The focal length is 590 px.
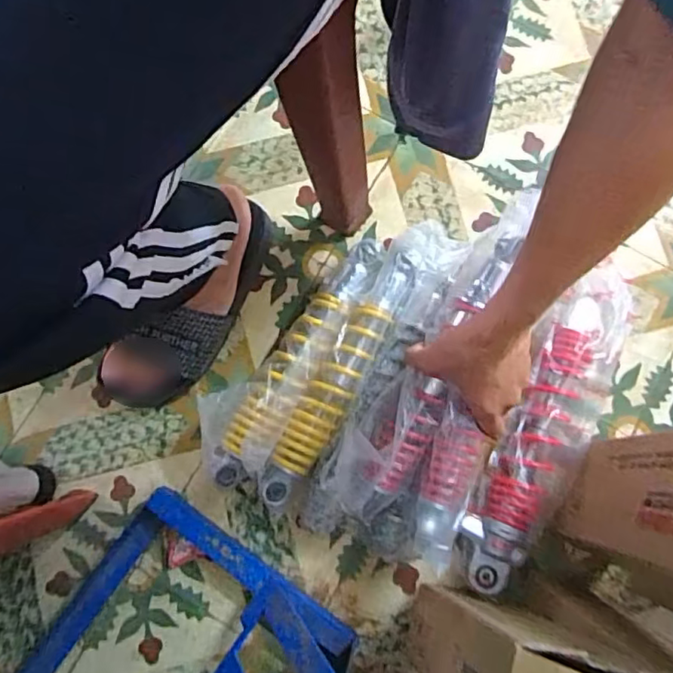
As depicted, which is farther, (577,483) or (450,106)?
(577,483)

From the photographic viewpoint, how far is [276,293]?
2.258 feet

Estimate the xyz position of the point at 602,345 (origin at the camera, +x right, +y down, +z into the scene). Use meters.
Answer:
(0.274, 0.010, 0.608)

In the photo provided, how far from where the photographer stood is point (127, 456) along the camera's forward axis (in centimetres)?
64.9

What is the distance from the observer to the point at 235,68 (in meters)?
0.273

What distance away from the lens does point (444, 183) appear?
2.311 feet

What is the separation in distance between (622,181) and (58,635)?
0.658 metres

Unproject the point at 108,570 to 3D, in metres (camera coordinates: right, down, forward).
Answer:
(-0.241, 0.248, 0.624)

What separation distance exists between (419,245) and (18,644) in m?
0.591

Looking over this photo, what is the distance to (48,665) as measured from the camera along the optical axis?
60.0 cm

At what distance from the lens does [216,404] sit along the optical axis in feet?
1.983

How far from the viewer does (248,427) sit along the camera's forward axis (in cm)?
60.5

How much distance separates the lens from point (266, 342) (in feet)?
2.226

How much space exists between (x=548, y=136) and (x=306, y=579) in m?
0.582

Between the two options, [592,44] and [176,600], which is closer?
[176,600]

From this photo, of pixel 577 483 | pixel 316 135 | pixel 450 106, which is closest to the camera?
pixel 450 106

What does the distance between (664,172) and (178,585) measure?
0.575 m

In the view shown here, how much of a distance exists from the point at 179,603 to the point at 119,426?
0.199 meters

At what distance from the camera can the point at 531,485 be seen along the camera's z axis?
59.2cm

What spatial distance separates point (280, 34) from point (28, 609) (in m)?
0.619

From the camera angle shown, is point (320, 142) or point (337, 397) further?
point (337, 397)

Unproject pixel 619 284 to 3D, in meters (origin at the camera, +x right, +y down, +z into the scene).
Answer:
(0.299, -0.054, 0.622)

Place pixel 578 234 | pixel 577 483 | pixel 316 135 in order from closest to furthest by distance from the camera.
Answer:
1. pixel 578 234
2. pixel 316 135
3. pixel 577 483
